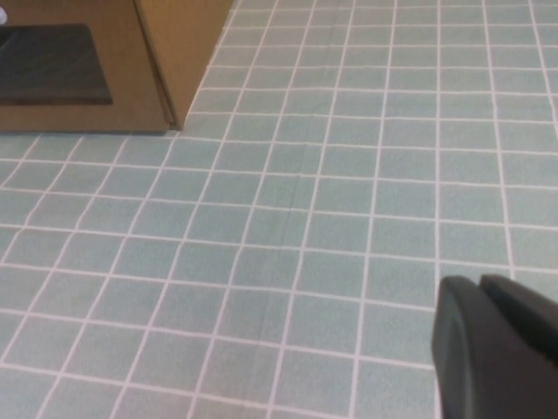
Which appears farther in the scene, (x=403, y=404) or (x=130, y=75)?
(x=130, y=75)

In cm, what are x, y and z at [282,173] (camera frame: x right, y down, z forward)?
(0.8, -3.6, 45.4)

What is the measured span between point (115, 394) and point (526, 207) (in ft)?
1.048

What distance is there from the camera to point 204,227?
422 mm

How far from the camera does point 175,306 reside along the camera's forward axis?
37.5 centimetres

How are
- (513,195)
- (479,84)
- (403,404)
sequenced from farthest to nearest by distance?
(479,84), (513,195), (403,404)

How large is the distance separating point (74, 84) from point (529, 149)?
1.317 ft

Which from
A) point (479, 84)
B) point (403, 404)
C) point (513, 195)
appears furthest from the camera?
point (479, 84)

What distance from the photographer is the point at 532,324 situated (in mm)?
83

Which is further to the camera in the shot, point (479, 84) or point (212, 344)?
point (479, 84)

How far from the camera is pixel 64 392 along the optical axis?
341 mm

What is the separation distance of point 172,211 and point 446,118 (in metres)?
0.257

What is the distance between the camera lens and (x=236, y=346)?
34.9 centimetres

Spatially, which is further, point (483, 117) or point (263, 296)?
point (483, 117)

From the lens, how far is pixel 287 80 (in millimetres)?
545

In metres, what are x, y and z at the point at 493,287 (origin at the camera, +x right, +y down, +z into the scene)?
(0.043, 0.014, 0.103)

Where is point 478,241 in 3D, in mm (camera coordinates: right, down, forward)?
(149, 19, 383)

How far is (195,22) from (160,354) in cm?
34.2

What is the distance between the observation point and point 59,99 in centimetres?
50.0

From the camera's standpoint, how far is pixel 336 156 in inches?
18.10

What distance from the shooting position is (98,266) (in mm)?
409

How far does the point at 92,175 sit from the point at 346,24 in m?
0.331

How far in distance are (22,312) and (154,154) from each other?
179 millimetres
